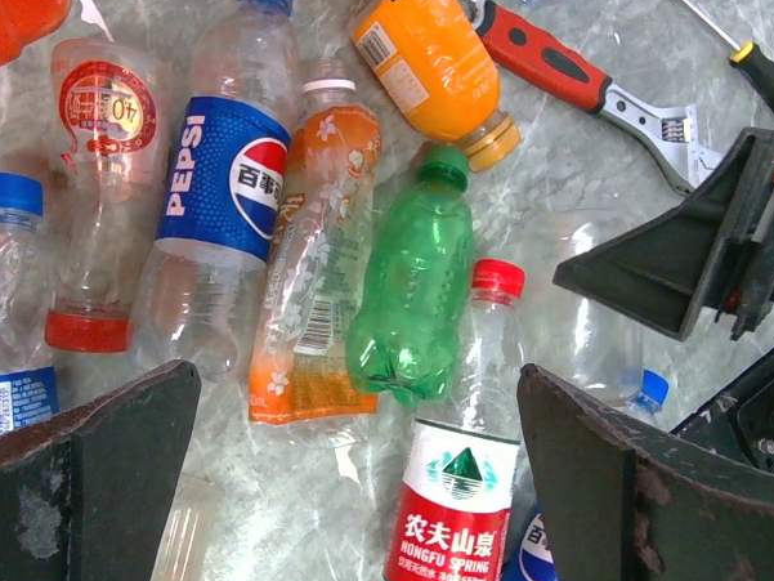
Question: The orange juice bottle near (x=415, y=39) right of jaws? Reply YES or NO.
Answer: YES

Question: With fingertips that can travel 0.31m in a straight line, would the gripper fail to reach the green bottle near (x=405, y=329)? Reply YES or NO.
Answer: NO

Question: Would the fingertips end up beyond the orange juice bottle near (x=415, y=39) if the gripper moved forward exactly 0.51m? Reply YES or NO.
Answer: YES

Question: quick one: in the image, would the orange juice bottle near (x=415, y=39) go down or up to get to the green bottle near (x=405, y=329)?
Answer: down

